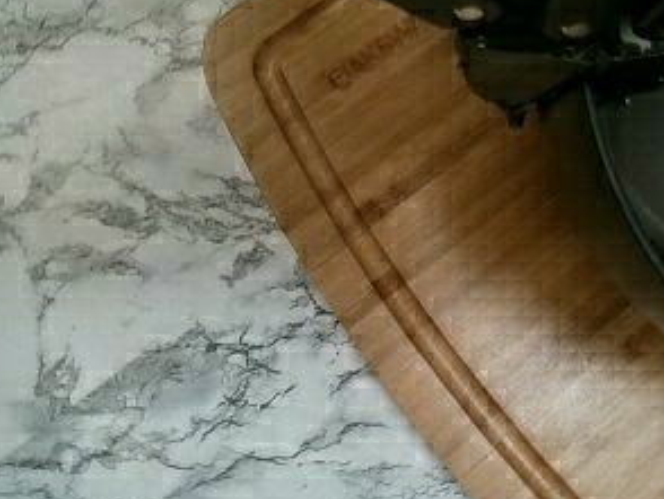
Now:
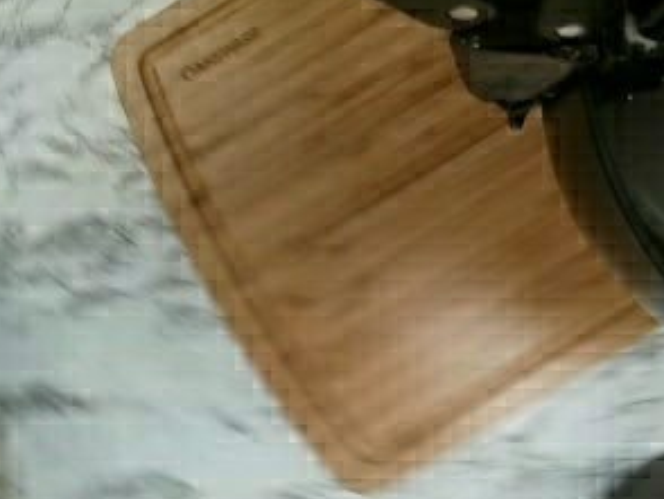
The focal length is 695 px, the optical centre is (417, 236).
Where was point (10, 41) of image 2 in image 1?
[11, 54]
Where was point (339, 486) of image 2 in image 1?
out of view
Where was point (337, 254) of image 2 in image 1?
[630, 353]
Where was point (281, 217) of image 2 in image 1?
[530, 304]
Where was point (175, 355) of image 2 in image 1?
out of view
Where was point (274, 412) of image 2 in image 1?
out of view
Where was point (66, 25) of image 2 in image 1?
[107, 20]
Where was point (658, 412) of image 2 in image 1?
out of view
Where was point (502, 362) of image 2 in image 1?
out of view
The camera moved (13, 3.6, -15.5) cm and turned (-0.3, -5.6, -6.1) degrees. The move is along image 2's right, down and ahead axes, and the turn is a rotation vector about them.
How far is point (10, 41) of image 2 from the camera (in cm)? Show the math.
In image 1: (11, 54)
Lens distortion: small
Corrected for the turn = (11, 54) rotated by (0.3, 5.6, 6.1) degrees = (117, 22)
Disparity in x = 117 - 10 = 107 px
Pixels from centre = 117 - 417 = -300 px
Depth = (focal length · move right - pixels from centre · move ahead) / disparity = (695 · 13 - (-300) · (-15.5)) / 107 = (9035 - 4650) / 107 = 4385 / 107 = 41.0 cm
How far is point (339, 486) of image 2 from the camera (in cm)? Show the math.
In image 1: out of view, so can't triangulate
Depth by eye ≈ 38.2 cm
